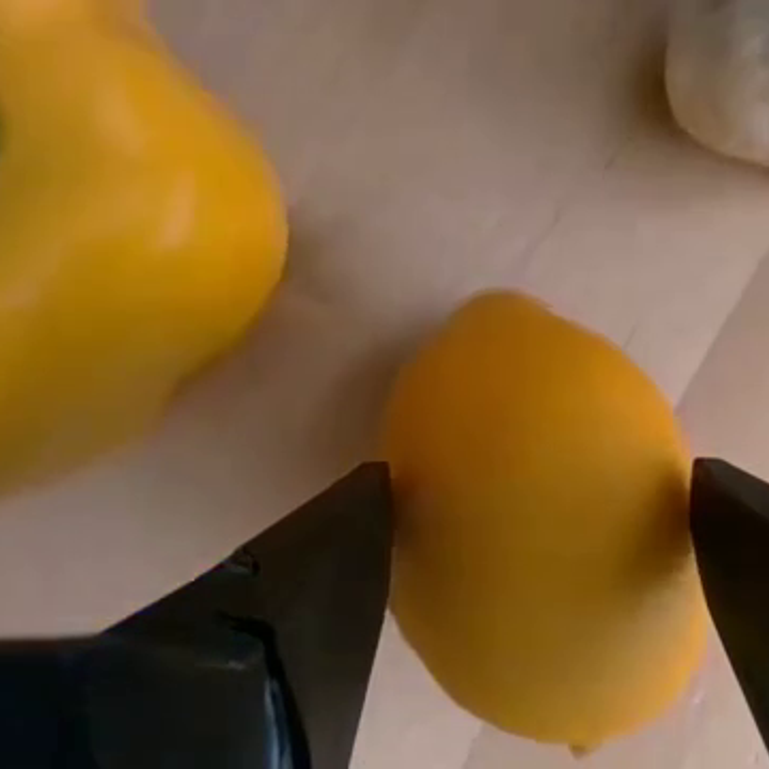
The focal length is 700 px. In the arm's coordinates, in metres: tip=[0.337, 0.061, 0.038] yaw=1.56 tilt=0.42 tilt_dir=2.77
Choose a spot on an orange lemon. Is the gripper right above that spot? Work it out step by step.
Orange lemon: pixel (543, 513)
Spot straight below the gripper: (536, 504)
Offset right in the image ≈ -0.001 m
Offset up in the image ≈ 0.000 m
Image right, in the arm's axes = (cos(yaw), sin(yaw)) = (cos(1.56), sin(1.56)) = (0.011, 1.000)
Image up, in the arm's axes = (-sin(yaw), cos(yaw)) = (-1.000, 0.011)
Move = offset right × image right + offset up × image up = -0.001 × (0.011, 1.000) + 0.000 × (-1.000, 0.011) = (0.000, -0.001) m
Target = tip + move = (0.337, 0.061) + (0.000, -0.001) = (0.337, 0.060) m
Length of the move = √(0.000² + (-0.001)²) = 0.001 m
Lined up (within 0.02 m)? 0.001 < 0.02, so yes
